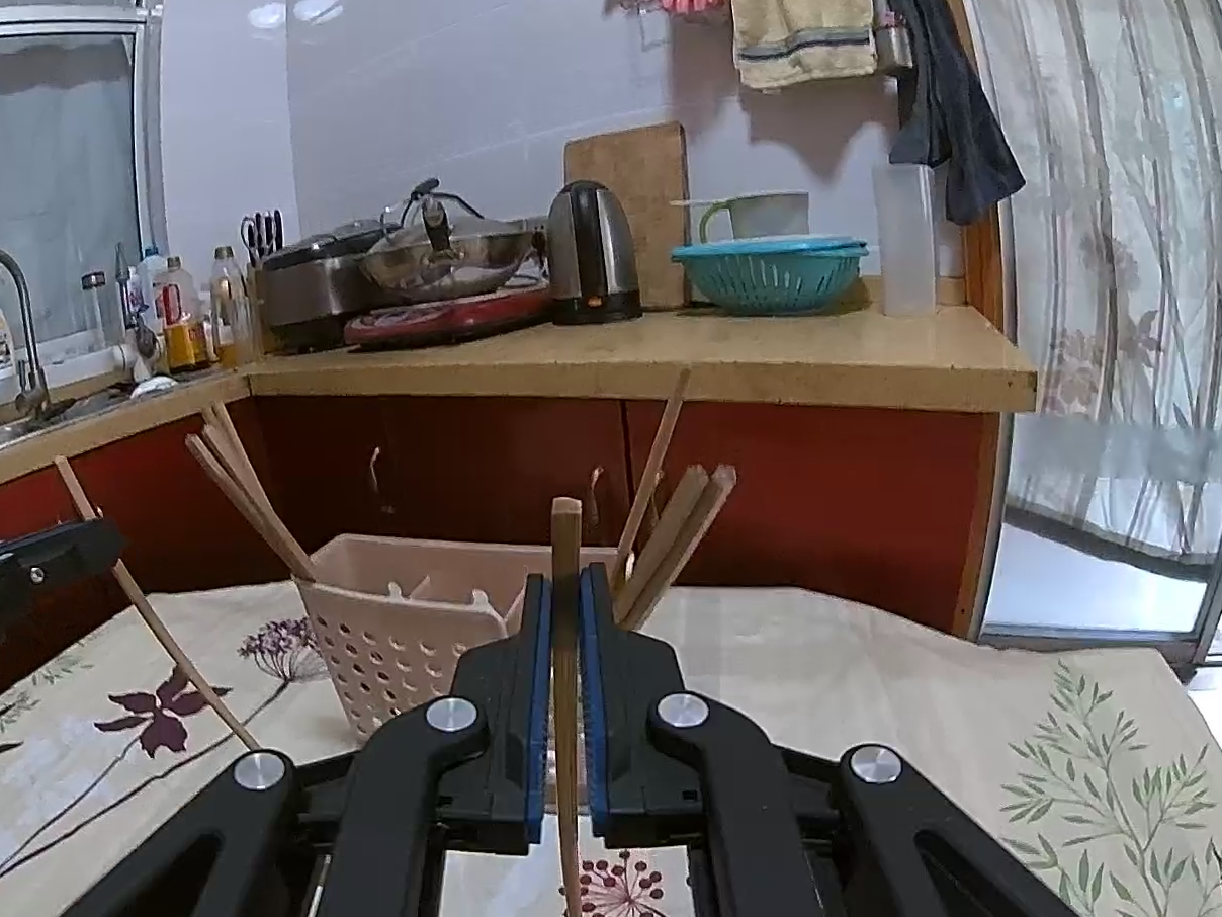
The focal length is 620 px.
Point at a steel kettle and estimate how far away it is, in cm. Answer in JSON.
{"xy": [587, 241], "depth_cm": 91.5}
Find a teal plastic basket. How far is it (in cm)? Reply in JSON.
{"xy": [756, 277], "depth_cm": 81.9}
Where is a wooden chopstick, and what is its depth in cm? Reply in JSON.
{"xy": [564, 511], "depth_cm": 11.2}
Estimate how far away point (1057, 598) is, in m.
1.032
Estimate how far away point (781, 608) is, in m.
0.510
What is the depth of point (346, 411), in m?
0.884
